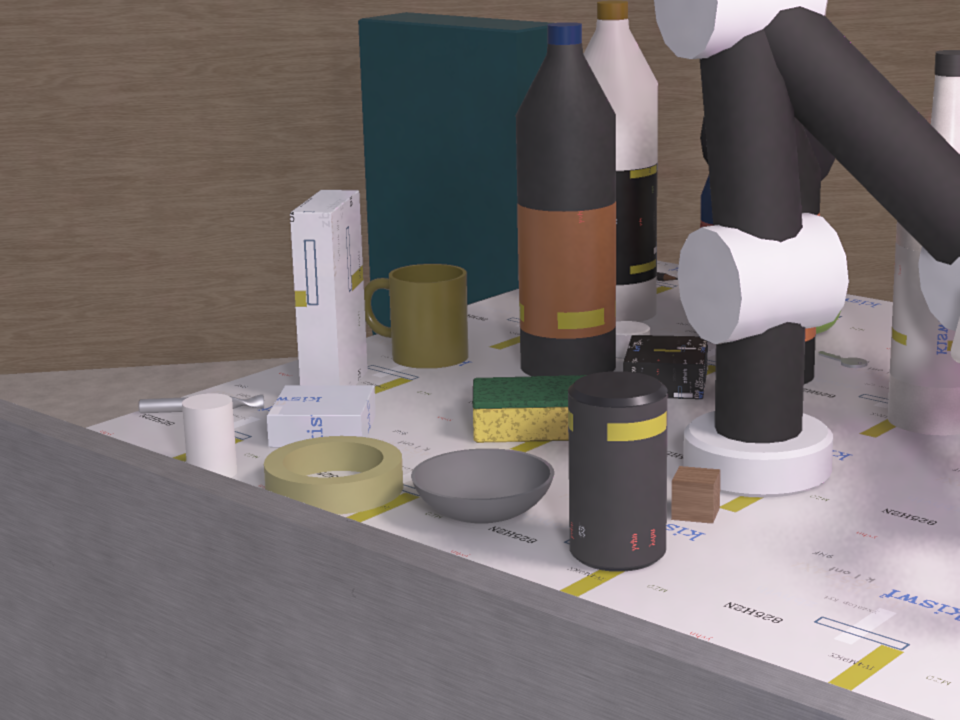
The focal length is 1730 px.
Prompt: I need to know: is the bowl @ [482, 482] nearer the camera than the bottle @ [566, 215] is? (yes/no)
Response: yes

Prompt: In three-dimensional space, how far apart are the key @ [846, 361] and the bottle @ [566, 215]? Report lengths in feet. Roughly is fine. Tell me briefly.
Response: Measured in 3D, the distance from the key @ [846, 361] to the bottle @ [566, 215] is 1 ft.

Prompt: Report the depth value at the key @ [846, 361]. Report lengths in feet. Roughly is fine. Tell me briefly.
Response: The key @ [846, 361] appears at a camera distance of 5 ft.

Prompt: Less than 1.7 ft from the camera: is that where the spot at [779, 144] is? (yes/no)
Response: no

Prompt: Would you say the can @ [617, 470] sits under 6 ft away from the camera? (yes/no)
Response: yes

